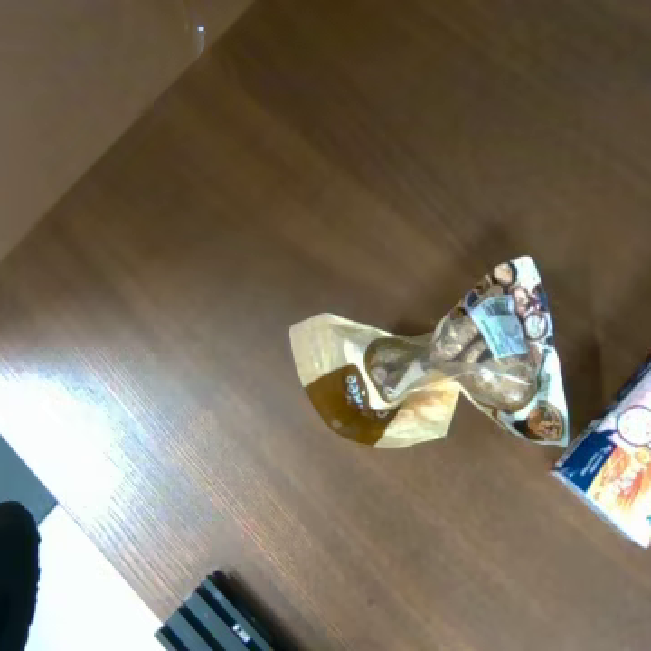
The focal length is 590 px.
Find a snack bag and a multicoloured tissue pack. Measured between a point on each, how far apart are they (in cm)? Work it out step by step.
Snack bag: at (382, 380), depth ≈ 43.7 cm
Multicoloured tissue pack: at (648, 449), depth ≈ 39.3 cm
Gap across the image ≈ 18.4 cm
Depth gap = 43.7 - 39.3 = 4.4 cm
Straight-line distance = √(gap across the image² + depth gap²) = √(18.4² + 4.4²) = 18.9 cm
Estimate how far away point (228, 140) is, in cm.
55.3
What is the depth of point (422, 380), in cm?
43.8
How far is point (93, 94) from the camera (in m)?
0.512
